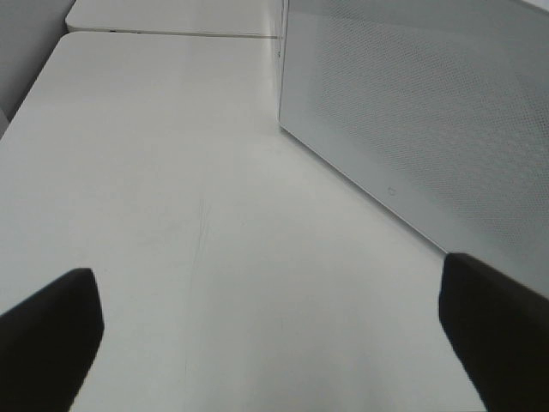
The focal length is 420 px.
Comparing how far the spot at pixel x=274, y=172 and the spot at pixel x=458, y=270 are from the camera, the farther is the spot at pixel x=274, y=172.
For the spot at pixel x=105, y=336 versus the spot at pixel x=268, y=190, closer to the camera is the spot at pixel x=105, y=336.
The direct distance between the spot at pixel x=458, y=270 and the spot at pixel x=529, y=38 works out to 23.7 centimetres.
